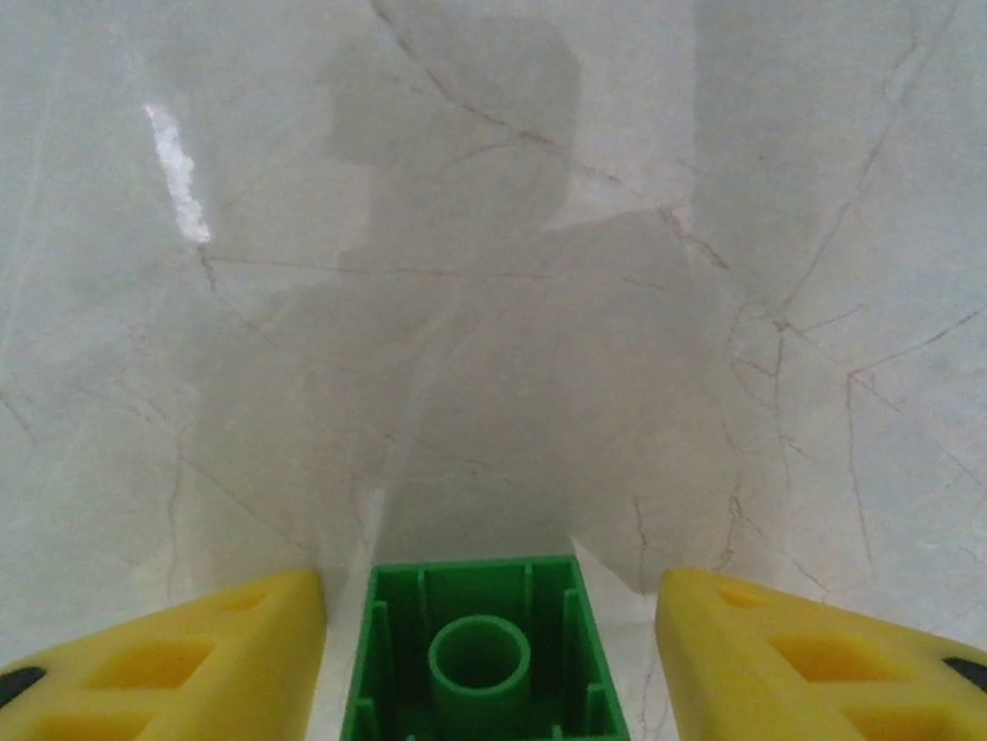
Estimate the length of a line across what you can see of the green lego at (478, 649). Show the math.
Physical size ≈ 3.0 cm
Endpoints: (358, 649), (602, 649)
Size in the image = 602 - 358 = 244 px
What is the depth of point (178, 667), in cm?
7.1
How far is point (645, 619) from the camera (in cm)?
9.8
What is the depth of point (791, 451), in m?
0.09
